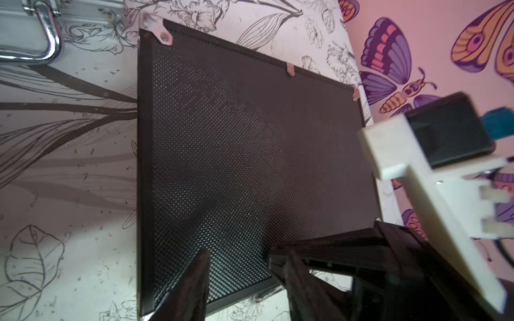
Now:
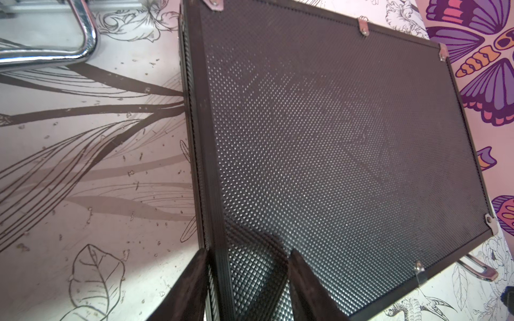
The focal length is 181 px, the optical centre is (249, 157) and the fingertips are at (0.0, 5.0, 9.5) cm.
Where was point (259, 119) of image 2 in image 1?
[193, 130]
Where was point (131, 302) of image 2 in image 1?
[67, 278]
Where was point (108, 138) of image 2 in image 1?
[61, 133]
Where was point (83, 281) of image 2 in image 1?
[21, 258]
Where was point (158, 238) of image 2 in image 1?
[101, 224]
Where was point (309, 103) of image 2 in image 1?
[237, 121]
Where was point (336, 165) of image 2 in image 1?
[255, 170]
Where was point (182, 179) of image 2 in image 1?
[130, 174]
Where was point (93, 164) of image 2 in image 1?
[44, 154]
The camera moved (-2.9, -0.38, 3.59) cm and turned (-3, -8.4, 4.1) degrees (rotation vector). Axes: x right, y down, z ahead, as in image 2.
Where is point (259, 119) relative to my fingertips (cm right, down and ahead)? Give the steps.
Same point in image 1: (193, 130)
Lens distortion: small
Corrected for the turn = (193, 130) rotated by (3, 8.4, -4.1) degrees = (219, 124)
Disparity in x = 219 − 259 = -40 px
Pixels from centre = 219 − 249 = -30 px
Depth = (focal length × move right − pixels from centre × move ahead) ÷ disparity = (181 × (-2.9) − (-30) × 3.59) ÷ (-40) = (-524.9 − (-107.7)) ÷ (-40) = -417.2 ÷ (-40) = 10.4 cm
Right of the camera ≈ 0.6 cm
Down from the camera ≈ -2.0 cm
From the fingertips = (right, down, depth) − fingertips = (0.6, -2.0, 10.4) − (0.0, 5.0, 9.5) = (0.6, -7.0, 0.9) cm
Would the fingertips close on that exact spot? no
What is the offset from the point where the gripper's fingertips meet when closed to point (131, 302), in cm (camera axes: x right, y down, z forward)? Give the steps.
Same point in image 1: (67, 278)
Lens distortion: small
Corrected for the turn = (67, 278) rotated by (3, 8.4, -4.1) degrees = (125, 262)
Disparity in y = 262 − 302 = -40 px
Pixels from centre = 262 − 157 = 105 px
Depth = (focal length × move down − pixels from centre × move ahead) ÷ disparity = (181 × (-0.38) − 105 × 3.59) ÷ (-40) = (-68.78 − 376.95) ÷ (-40) = -445.73 ÷ (-40) = 11.1 cm
Right of the camera ≈ -7.2 cm
Down from the camera ≈ 8.4 cm
From the fingertips = (right, down, depth) − fingertips = (-7.2, 8.4, 11.1) − (0.0, 5.0, 9.5) = (-7.2, 3.4, 1.6) cm
Would the fingertips close on that exact spot? no
